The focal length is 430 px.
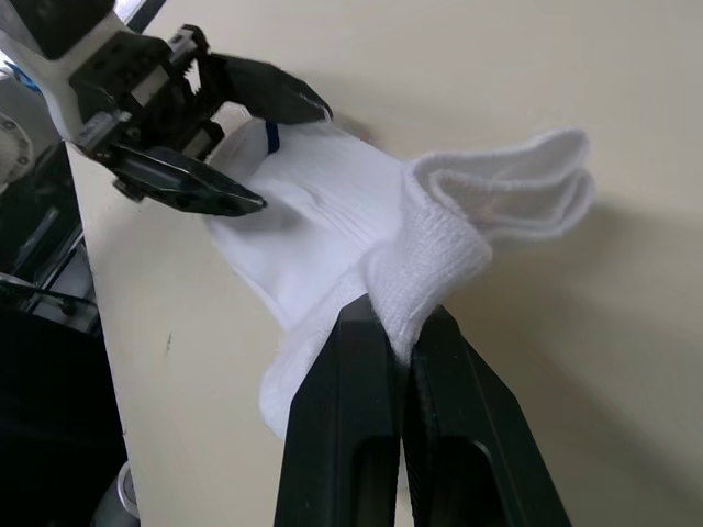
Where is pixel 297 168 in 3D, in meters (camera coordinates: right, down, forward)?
(-0.025, -0.044, 0.201)

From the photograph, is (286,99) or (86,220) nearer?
(286,99)

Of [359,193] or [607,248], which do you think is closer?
[607,248]

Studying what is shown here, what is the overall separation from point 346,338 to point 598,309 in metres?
0.08

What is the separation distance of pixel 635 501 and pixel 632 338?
0.04 metres

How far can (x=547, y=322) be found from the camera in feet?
0.38

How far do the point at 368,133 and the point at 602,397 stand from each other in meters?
0.14

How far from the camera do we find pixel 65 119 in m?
0.19

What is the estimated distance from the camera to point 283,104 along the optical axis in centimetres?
20.5

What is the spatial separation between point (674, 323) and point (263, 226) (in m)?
0.15

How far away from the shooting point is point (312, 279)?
0.530 ft

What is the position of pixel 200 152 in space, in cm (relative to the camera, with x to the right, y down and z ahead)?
(-7.8, -5.8, 22.2)

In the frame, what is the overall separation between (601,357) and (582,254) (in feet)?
0.09

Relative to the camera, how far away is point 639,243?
10.9 cm

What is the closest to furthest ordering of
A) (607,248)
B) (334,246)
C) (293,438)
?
1. (293,438)
2. (607,248)
3. (334,246)

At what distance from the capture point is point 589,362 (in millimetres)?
106

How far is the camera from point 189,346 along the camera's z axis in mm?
207

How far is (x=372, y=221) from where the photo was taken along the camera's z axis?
15.6cm

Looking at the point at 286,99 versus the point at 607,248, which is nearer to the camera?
the point at 607,248

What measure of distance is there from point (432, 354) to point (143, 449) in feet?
0.60

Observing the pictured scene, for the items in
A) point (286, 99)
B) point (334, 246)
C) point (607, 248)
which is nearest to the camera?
point (607, 248)

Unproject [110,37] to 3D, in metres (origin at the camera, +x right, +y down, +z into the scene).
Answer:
(-0.106, -0.099, 0.187)

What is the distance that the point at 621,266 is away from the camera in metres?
0.11
